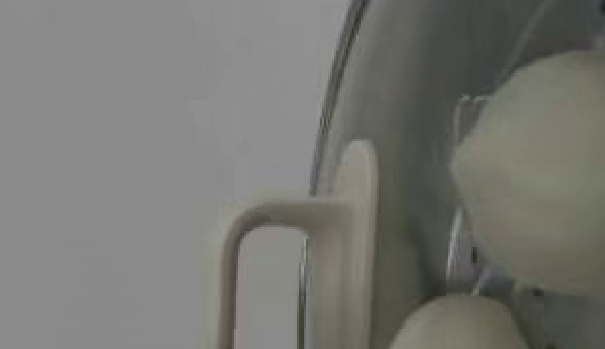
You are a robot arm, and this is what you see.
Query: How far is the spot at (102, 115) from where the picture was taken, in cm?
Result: around 47.2 centimeters
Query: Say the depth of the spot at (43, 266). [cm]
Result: around 47.2 centimeters
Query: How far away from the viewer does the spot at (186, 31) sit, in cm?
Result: around 48.8 centimeters
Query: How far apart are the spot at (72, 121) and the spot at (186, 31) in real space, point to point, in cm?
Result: around 10.5 centimeters
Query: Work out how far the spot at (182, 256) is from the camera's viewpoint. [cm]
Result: around 49.5 centimeters
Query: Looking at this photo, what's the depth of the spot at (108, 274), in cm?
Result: around 48.2 centimeters
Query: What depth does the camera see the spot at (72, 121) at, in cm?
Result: around 47.1 centimeters
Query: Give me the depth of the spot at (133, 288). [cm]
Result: around 48.5 centimeters
